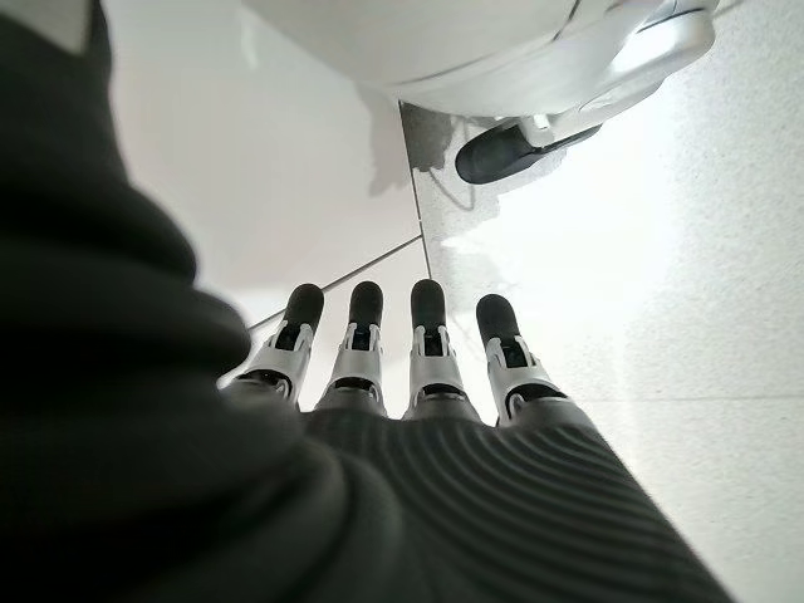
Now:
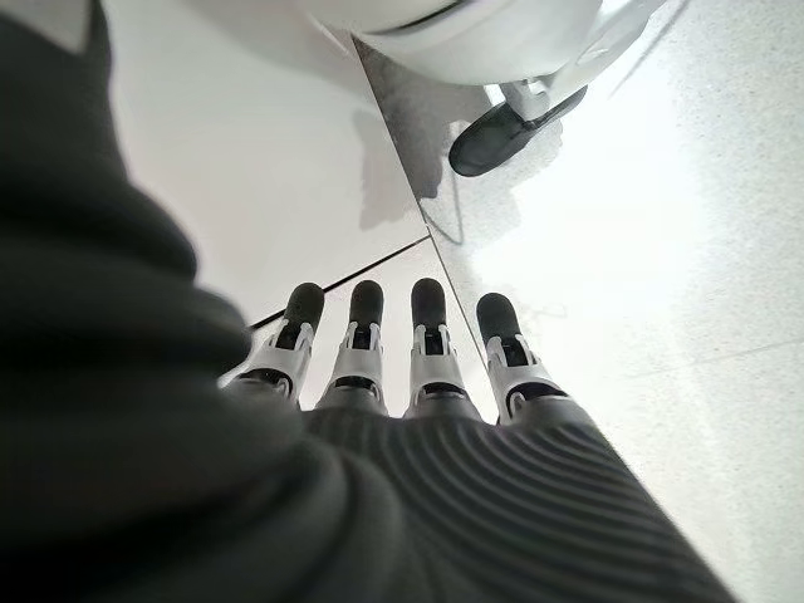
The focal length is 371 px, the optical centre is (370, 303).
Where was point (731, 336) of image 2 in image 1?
[674, 382]
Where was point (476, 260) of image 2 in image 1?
[461, 265]
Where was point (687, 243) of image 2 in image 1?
[656, 291]
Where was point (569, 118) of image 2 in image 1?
[573, 148]
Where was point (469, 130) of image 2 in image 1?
[481, 137]
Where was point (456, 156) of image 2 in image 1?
[463, 161]
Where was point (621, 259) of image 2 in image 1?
[594, 293]
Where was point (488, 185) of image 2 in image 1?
[485, 194]
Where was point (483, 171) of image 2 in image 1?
[484, 181]
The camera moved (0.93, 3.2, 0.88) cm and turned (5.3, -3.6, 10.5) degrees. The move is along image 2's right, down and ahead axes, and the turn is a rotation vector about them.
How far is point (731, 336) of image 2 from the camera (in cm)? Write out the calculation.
Same point in image 1: (674, 382)
Lens distortion: small
With the camera's turn undone = (674, 382) rotated by (-5.3, 3.6, -10.5) degrees = (735, 360)
Disparity in y = 360 - 336 = 24 px
Pixels from centre = 360 - 303 = 57 px
Depth = (focal length · move down - pixels from centre · move ahead) / disparity = (371 · 3.2 - 57 · 0.88) / 24 = (1187.2 - 50.16) / 24 = 1137.04 / 24 = 47.4 cm
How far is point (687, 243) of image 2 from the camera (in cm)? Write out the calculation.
Same point in image 1: (656, 291)
Lens distortion: small
With the camera's turn undone = (656, 291) rotated by (-5.3, 3.6, -10.5) degrees = (689, 269)
Disparity in y = 269 - 243 = 26 px
Pixels from centre = 269 - 303 = -34 px
Depth = (focal length · move down - pixels from centre · move ahead) / disparity = (371 · 3.2 - (-34) · 0.88) / 26 = (1187.2 - (-29.92)) / 26 = 1217.12 / 26 = 46.8 cm
